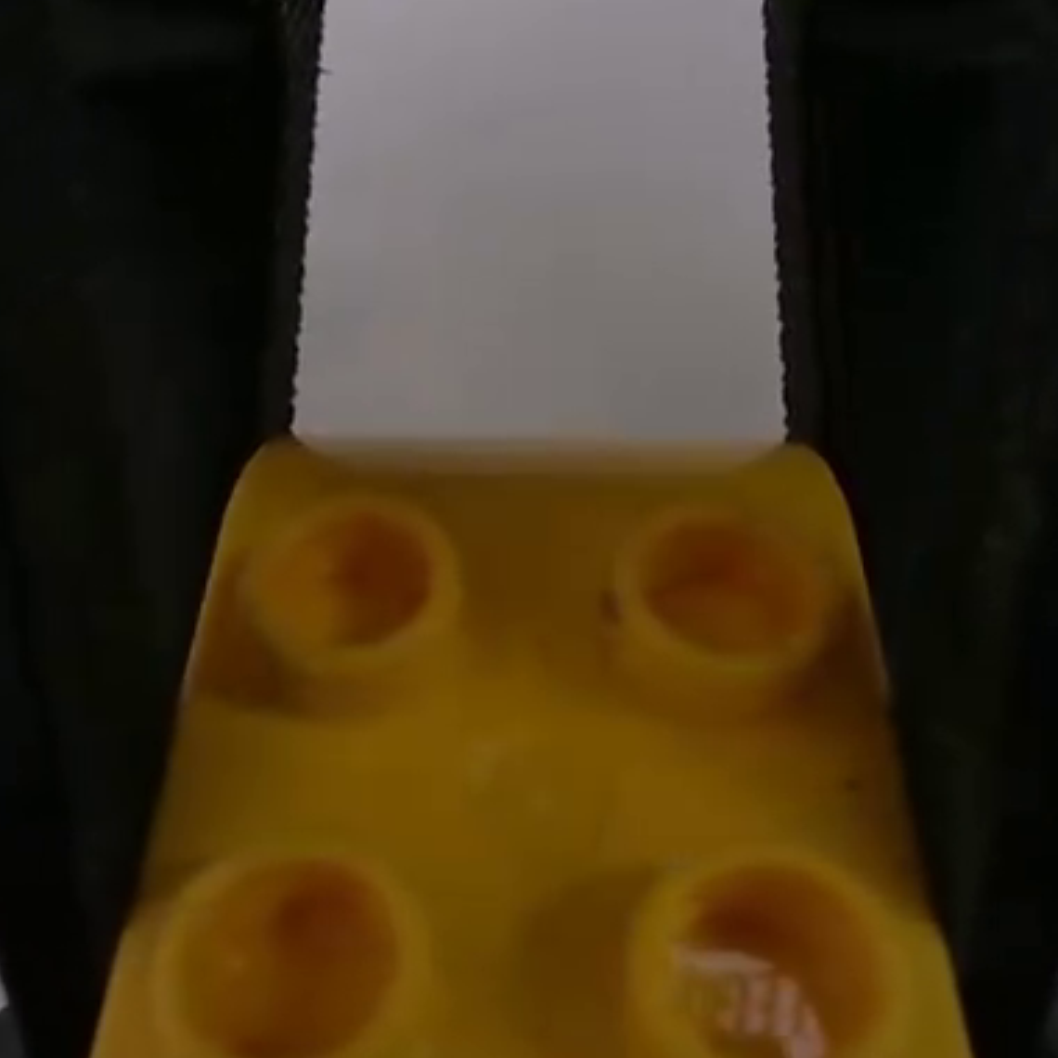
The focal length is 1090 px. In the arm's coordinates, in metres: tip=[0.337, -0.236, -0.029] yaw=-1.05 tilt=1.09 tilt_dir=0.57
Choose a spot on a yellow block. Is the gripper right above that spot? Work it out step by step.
Yellow block: pixel (519, 800)
Where the gripper would land: (536, 950)
Gap right in the picture ≈ 0.002 m
Gap up in the picture ≈ -0.004 m
Picture right, in the arm's axes = (cos(yaw), sin(yaw)) = (cos(-1.05), sin(-1.05)) = (0.498, -0.867)
Picture up, in the arm's axes = (-sin(yaw), cos(yaw)) = (0.867, 0.498)
Move = gap right · picture right + gap up · picture up = 0.002 · (0.498, -0.867) + (-0.004) · (0.867, 0.498) = (-0.002, -0.004) m
Target = tip + move = (0.337, -0.236) + (-0.002, -0.004) = (0.335, -0.240) m
Distance to move = √((-0.002)² + (-0.004)²) = 0.004 m
Lined up (within 0.02 m)? 0.004 < 0.02, so yes
